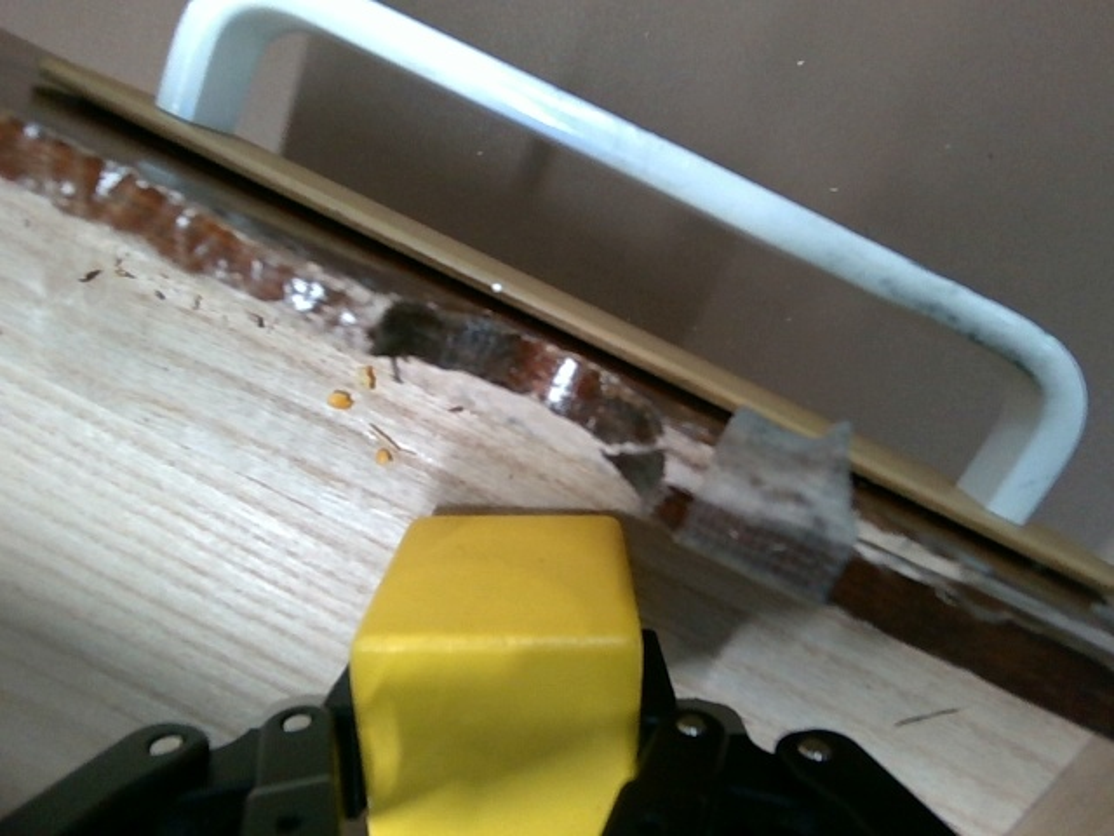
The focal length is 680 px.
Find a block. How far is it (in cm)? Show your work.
Location: (496, 648)
Endpoints: (352, 675), (639, 675)
Size in the image = 639 − 352 = 287 px
Physical size ≈ 4.8 cm
Depth = focal length × physical size ÷ size in the image = 680 × 4.8 ÷ 287 = 11.4 cm
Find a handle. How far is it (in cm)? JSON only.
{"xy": [221, 35], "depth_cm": 11.2}
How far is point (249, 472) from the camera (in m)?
0.169
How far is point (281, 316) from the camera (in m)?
0.084
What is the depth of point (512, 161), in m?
0.252
